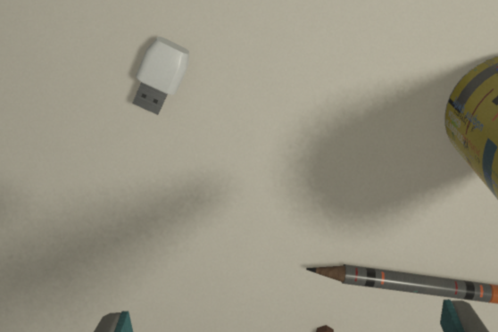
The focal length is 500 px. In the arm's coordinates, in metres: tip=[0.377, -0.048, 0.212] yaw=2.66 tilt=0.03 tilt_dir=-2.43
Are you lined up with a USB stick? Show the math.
USB stick: at (160, 73)
Going straight down, the gripper lands at: (277, 132)
Gap right in the picture ≈ -0.048 m
Gap up in the picture ≈ 0.033 m
Picture right, in the arm's axes = (cos(yaw), sin(yaw)) = (cos(2.66), sin(2.66)) = (-0.886, 0.463)
Picture up, in the arm's axes = (-sin(yaw), cos(yaw)) = (-0.463, -0.886)
Move = gap right · picture right + gap up · picture up = -0.048 · (-0.886, 0.463) + 0.033 · (-0.463, -0.886) = (0.027, -0.051) m
New position = tip + move = (0.377, -0.048) + (0.027, -0.051) = (0.404, -0.099) m
Length of the move = √(0.027² + (-0.051)²) = 0.058 m
Lined up (within 0.02 m)? 0.058 ≥ 0.02, so no
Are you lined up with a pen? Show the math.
Pen: at (416, 283)
Going straight down, the gripper lands at: (277, 132)
Gap right in the picture ≈ 0.069 m
Gap up in the picture ≈ -0.085 m
Picture right, in the arm's axes = (cos(yaw), sin(yaw)) = (cos(2.66), sin(2.66)) = (-0.886, 0.463)
Picture up, in the arm's axes = (-sin(yaw), cos(yaw)) = (-0.463, -0.886)
Move = gap right · picture right + gap up · picture up = 0.069 · (-0.886, 0.463) + (-0.085) · (-0.463, -0.886) = (-0.022, 0.107) m
New position = tip + move = (0.377, -0.048) + (-0.022, 0.107) = (0.355, 0.059) m
Length of the move = √((-0.022)² + 0.107²) = 0.109 m
Lined up (within 0.02 m)? 0.109 ≥ 0.02, so no
